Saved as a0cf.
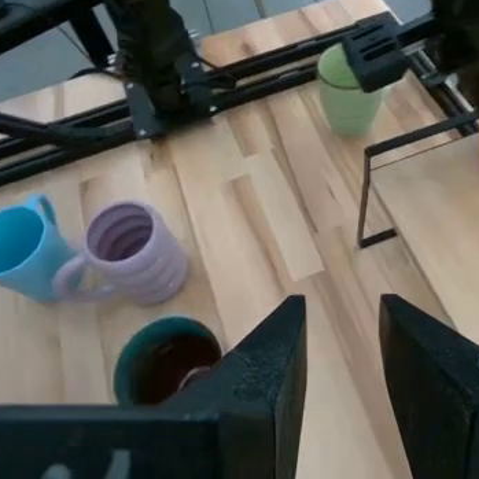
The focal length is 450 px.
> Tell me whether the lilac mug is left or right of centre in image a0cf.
Left
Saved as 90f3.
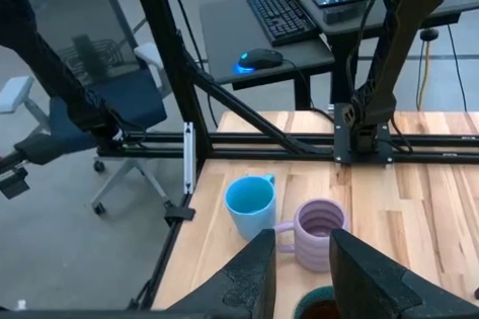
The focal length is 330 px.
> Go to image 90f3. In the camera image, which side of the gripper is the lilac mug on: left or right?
Right
